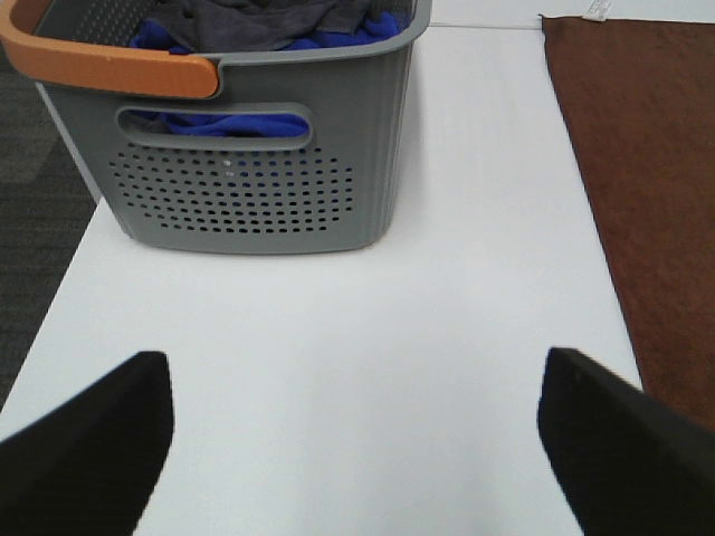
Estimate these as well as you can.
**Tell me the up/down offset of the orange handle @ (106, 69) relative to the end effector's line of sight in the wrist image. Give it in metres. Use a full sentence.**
In the gripper's frame, the orange handle @ (106, 69) sits relative to its pointing line, up or down, at 0.053m up.

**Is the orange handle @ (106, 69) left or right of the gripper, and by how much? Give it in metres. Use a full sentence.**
The left/right gap between the gripper fingers and the orange handle @ (106, 69) measures 0.133m to the left.

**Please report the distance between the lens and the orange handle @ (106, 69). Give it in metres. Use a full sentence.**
Seen from the camera, the orange handle @ (106, 69) lies at a depth of 0.305m.

